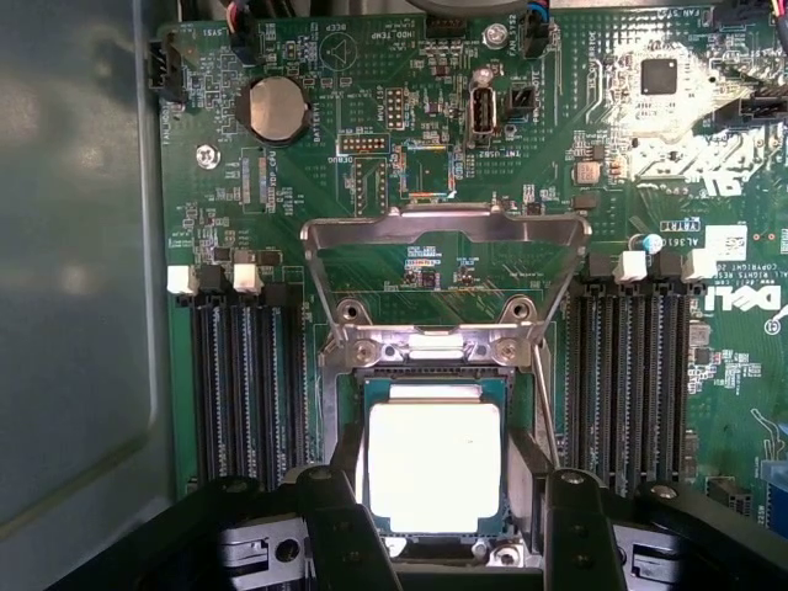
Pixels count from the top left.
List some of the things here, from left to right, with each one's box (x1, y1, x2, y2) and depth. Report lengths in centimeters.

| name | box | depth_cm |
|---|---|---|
| green motherboard | [160, 6, 788, 522] | 15.3 |
| black memory slot | [190, 303, 215, 485] | 16.3 |
| silver screw | [196, 144, 220, 170] | 15.9 |
| black memory slot | [230, 303, 256, 478] | 16.4 |
| black memory slot | [256, 307, 279, 490] | 16.3 |
| black memory slot | [281, 302, 307, 468] | 15.9 |
| metal CPU socket bracket | [302, 203, 591, 464] | 15.4 |
| silver screw | [483, 23, 509, 49] | 15.2 |
| silver screw | [496, 339, 517, 362] | 15.3 |
| black memory slot | [564, 297, 586, 467] | 15.6 |
| black memory slot | [596, 294, 621, 485] | 15.3 |
| black memory slot | [611, 297, 634, 495] | 15.4 |
| black memory slot | [627, 296, 648, 491] | 15.3 |
| black square chip | [640, 59, 677, 95] | 15.1 |
| black memory slot | [643, 296, 662, 480] | 15.4 |
| silver screw | [651, 485, 678, 500] | 10.0 |
| black memory slot | [657, 294, 680, 480] | 15.1 |
| black memory slot | [673, 297, 691, 480] | 15.3 |

